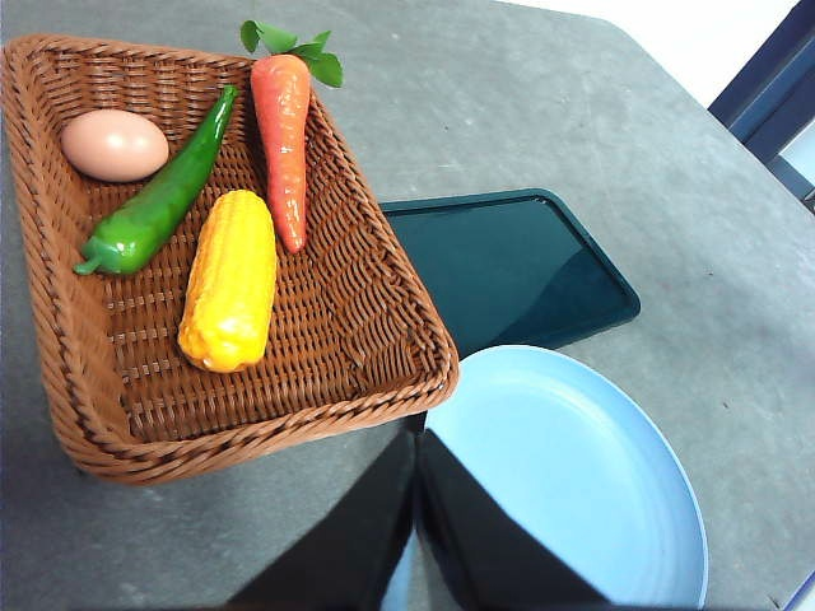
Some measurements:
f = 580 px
Prompt: Which way is the green pepper, left or right of the gripper jaws?
Response: left

Prompt: what's the in-plane offset to the carrot from the tool tip's line
Measure in centimeters.
Response: 9 left, 5 up

Prompt: Would the hand remain short of the peach-coloured egg following a 46 centimetres forward move along its axis? (yes/no)
Response: No.

Prompt: Could you work out the full three-part move from my fingertips to the plate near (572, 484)? Measure in centimeters.
Response: 10 right, 18 down, 22 forward

Prompt: Is the peach-coloured egg sitting left or right of the fingertips?
Response: left

Prompt: Robot self-check: advance 30 centimetres in gripper direction; still short of the brown wicker basket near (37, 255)? (yes/no)
Response: No.

Prompt: Is the peach-coloured egg higher or lower than the gripper's aim point in the wrist camera, and by what distance? Measure in centimeters.
Response: 4 up

